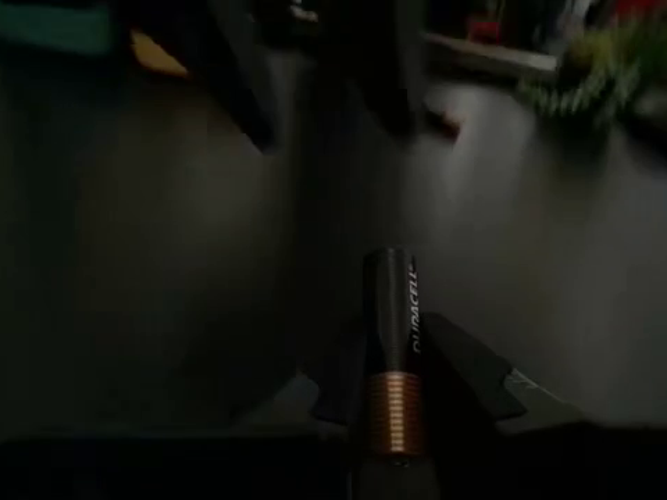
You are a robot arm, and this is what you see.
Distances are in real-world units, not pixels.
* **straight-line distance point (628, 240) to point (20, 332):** 14.7 inches.
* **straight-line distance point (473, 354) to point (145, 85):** 14.4 inches.
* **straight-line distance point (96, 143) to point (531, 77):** 20.7 inches.
